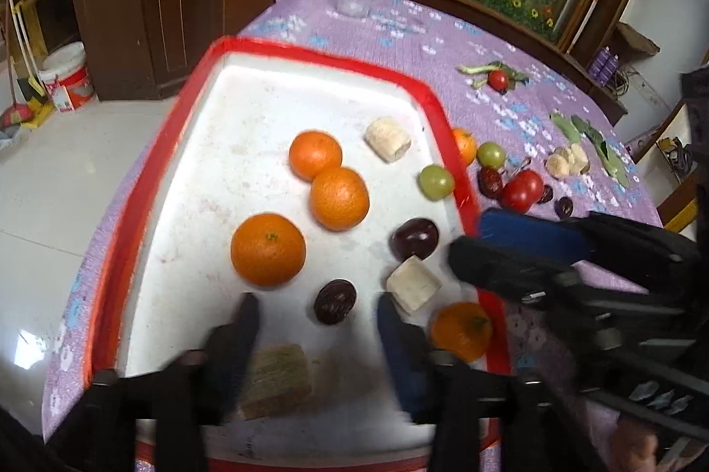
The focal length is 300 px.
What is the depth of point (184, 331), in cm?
13.3
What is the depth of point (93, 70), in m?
1.118
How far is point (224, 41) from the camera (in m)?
0.222
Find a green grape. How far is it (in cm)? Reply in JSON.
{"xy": [436, 182], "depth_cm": 20.3}
